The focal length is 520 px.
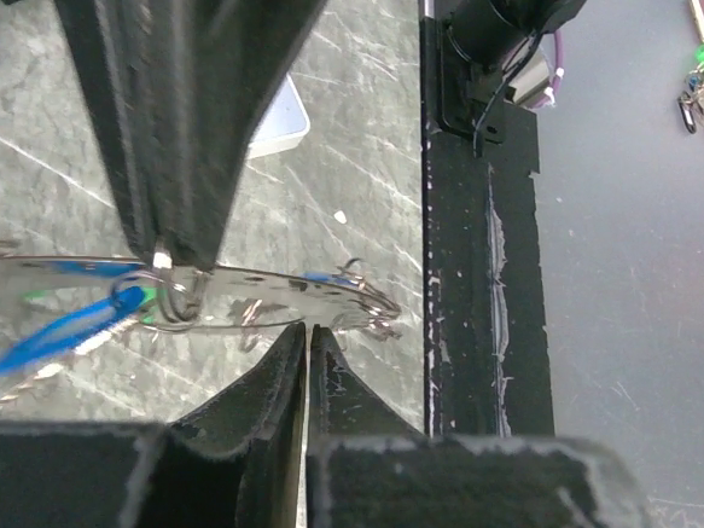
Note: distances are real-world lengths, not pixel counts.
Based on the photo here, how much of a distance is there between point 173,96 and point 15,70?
32.7cm

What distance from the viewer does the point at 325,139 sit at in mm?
410

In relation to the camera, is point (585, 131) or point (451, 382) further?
point (585, 131)

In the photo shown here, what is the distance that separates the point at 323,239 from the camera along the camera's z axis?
1.263 feet

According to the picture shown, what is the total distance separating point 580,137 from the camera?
0.540 metres

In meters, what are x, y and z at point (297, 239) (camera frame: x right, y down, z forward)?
(-0.040, -0.017, 0.377)

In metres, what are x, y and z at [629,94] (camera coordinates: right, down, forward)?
(0.311, -0.190, 0.597)

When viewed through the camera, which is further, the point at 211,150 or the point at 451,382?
the point at 451,382

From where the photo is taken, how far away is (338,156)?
0.411 metres

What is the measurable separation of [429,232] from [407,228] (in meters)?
0.020

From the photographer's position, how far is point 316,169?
39.9 cm

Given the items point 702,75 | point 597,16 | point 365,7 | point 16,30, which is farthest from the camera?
point 702,75

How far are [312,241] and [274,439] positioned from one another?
0.311 metres

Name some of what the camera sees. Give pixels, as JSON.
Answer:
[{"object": "keyring", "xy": [303, 279]}]

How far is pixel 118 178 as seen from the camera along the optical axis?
80mm

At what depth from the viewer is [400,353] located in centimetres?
38.8

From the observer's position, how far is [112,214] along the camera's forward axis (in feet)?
1.068

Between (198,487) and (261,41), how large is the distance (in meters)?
0.080
